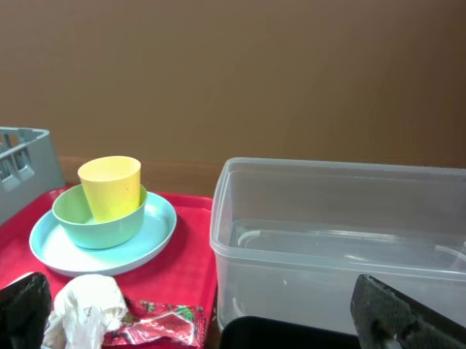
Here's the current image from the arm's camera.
Q: Is the cup at x=110, y=174 positioned less than 0.2m from the arm's fingertips?
Options: Yes | No
A: No
Q: What forward advance puts the fingertips level with the pale green bowl at x=94, y=236?
Options: 0.227m | 0.056m | 0.113m | 0.028m
A: 0.227m
Q: left or right for the pale green bowl at x=94, y=236
Options: left | right
A: left
